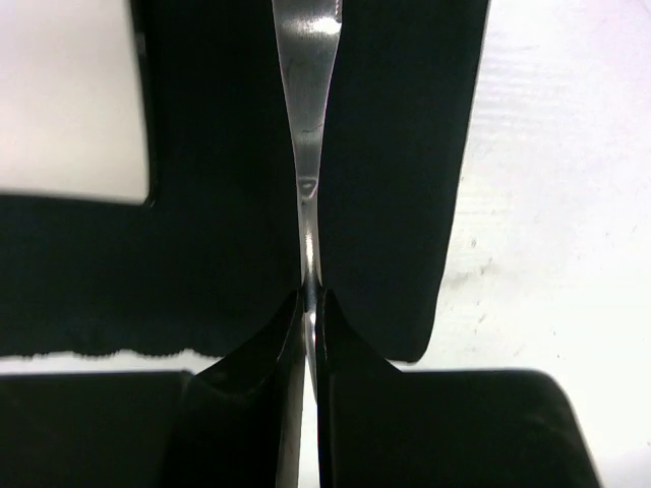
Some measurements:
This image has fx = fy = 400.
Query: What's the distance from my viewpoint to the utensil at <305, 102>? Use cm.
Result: 14.9 centimeters.
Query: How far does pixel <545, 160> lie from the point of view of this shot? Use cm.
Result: 17.7 centimeters.
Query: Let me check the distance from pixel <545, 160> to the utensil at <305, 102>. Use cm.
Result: 11.0 centimeters.
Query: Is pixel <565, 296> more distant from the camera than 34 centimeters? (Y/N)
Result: N.
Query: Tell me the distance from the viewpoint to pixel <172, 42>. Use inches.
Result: 5.4 inches.
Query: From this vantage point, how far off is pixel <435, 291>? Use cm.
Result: 19.6 centimeters.
